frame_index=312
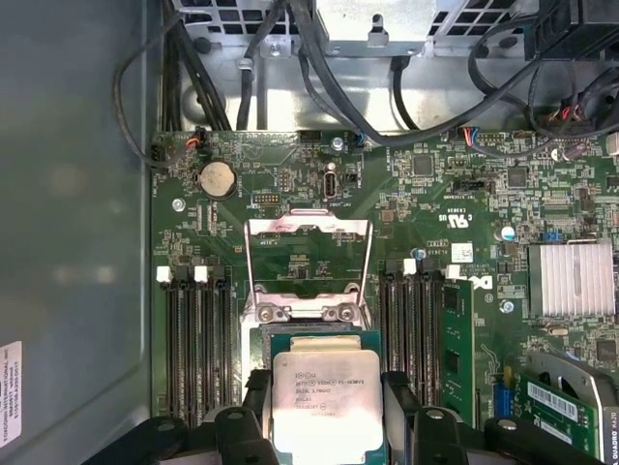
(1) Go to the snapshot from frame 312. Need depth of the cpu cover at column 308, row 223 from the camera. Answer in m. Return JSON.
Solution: {"estimate_m": 0.226}
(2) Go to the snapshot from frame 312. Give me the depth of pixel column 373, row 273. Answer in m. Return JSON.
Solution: {"estimate_m": 0.227}
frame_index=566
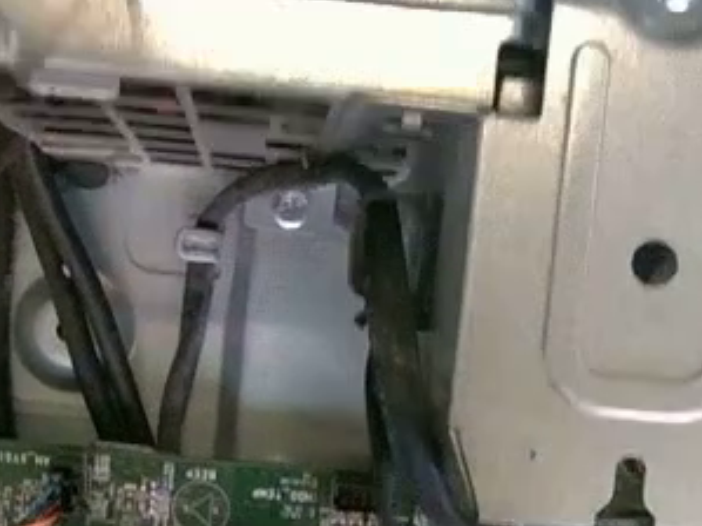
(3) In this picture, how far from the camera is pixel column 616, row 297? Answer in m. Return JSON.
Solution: {"estimate_m": 0.122}
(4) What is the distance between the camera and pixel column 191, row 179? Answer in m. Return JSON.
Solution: {"estimate_m": 0.214}
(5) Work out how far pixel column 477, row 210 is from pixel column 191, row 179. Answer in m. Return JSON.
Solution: {"estimate_m": 0.107}
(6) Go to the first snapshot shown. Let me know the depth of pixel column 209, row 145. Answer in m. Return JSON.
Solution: {"estimate_m": 0.227}
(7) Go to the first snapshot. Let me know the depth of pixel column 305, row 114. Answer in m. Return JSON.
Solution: {"estimate_m": 0.245}
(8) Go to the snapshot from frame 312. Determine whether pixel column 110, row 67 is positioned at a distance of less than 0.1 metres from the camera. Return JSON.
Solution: {"estimate": false}
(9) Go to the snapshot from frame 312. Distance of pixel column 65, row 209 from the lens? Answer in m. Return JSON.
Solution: {"estimate_m": 0.146}
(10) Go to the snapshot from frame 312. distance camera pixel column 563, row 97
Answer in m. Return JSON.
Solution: {"estimate_m": 0.243}
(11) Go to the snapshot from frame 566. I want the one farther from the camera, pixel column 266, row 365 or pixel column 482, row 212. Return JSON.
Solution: {"estimate": "pixel column 266, row 365"}
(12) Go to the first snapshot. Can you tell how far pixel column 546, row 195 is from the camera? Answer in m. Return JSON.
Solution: {"estimate_m": 0.233}
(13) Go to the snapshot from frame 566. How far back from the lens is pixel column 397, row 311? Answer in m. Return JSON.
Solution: {"estimate_m": 0.133}
